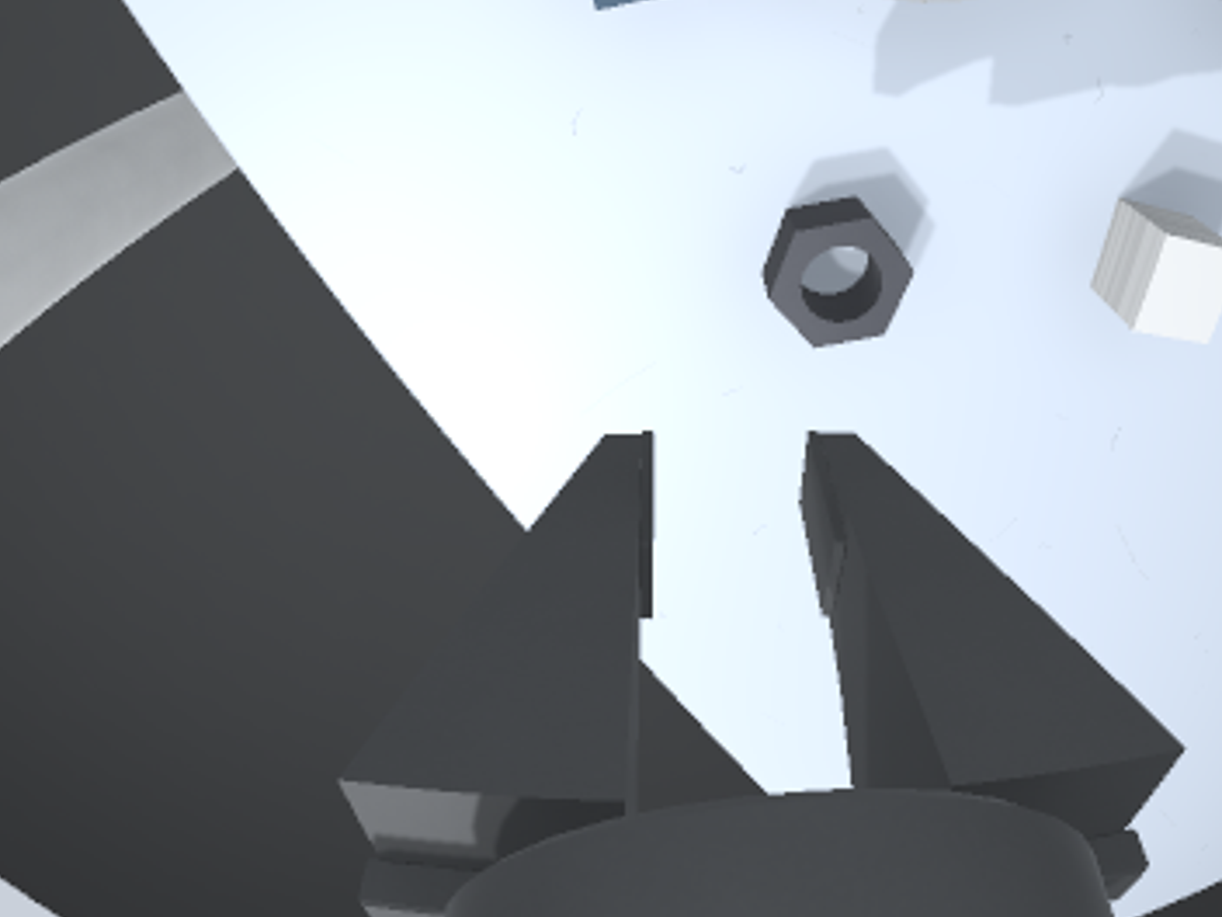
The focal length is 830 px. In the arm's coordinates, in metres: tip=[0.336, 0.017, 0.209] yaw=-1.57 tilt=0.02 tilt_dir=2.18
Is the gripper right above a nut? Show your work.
Nut: at (848, 303)
Spot straight below the gripper: (704, 221)
Error right in the image ≈ 0.046 m
Error up in the image ≈ -0.022 m
Image right, in the arm's axes = (cos(yaw), sin(yaw)) = (cos(-1.57), sin(-1.57)) = (0.001, -1.000)
Image up, in the arm's axes = (-sin(yaw), cos(yaw)) = (1.000, 0.001)
Move = error right × image right + error up × image up = 0.046 × (0.001, -1.000) + (-0.022) × (1.000, 0.001) = (-0.022, -0.046) m
Target = tip + move = (0.336, 0.017) + (-0.022, -0.046) = (0.314, -0.029) m
Length of the move = √((-0.022)² + (-0.046)²) = 0.051 m
Lined up (within 0.02 m)? 0.051 ≥ 0.02, so no
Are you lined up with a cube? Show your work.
Cube: at (1164, 272)
Spot straight below the gripper: (704, 221)
Error right in the image ≈ 0.141 m
Error up in the image ≈ 0.003 m
Image right, in the arm's axes = (cos(yaw), sin(yaw)) = (cos(-1.57), sin(-1.57)) = (0.001, -1.000)
Image up, in the arm's axes = (-sin(yaw), cos(yaw)) = (1.000, 0.001)
Move = error right × image right + error up × image up = 0.141 × (0.001, -1.000) + 0.003 × (1.000, 0.001) = (0.003, -0.141) m
Target = tip + move = (0.336, 0.017) + (0.003, -0.141) = (0.339, -0.124) m
Length of the move = √(0.003² + (-0.141)²) = 0.141 m
Lined up (within 0.02 m)? 0.141 ≥ 0.02, so no
